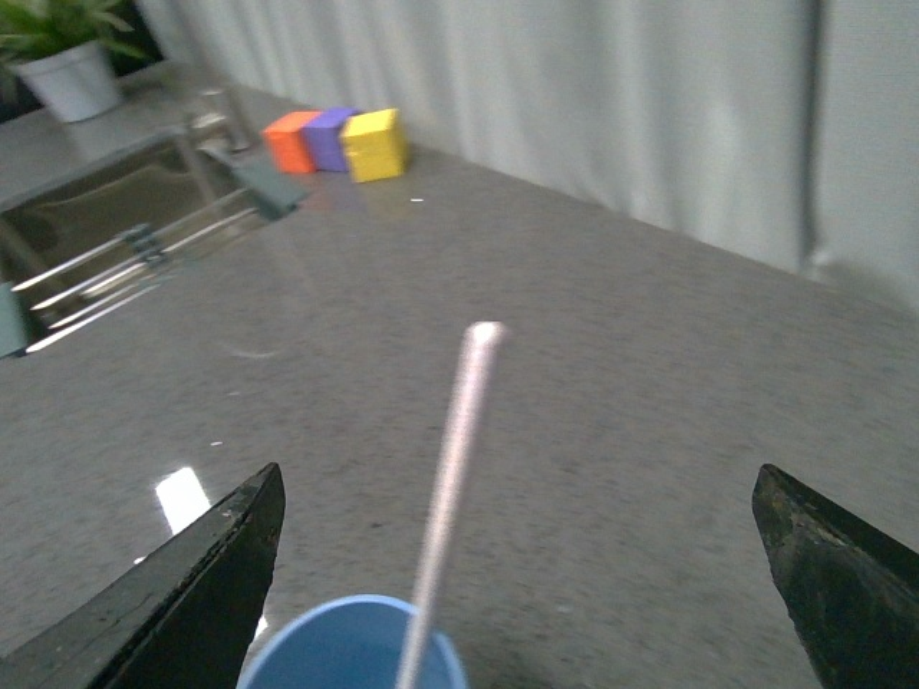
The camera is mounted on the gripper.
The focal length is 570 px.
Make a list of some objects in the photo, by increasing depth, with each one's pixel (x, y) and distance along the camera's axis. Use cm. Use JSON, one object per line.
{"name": "pale pink stick", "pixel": [481, 340], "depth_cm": 13.7}
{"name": "yellow cube", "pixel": [374, 144], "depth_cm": 67.8}
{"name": "purple cube", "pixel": [320, 134], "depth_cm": 71.7}
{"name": "orange cube", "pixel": [283, 137], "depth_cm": 74.2}
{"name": "potted green plant", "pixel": [58, 48], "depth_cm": 119.7}

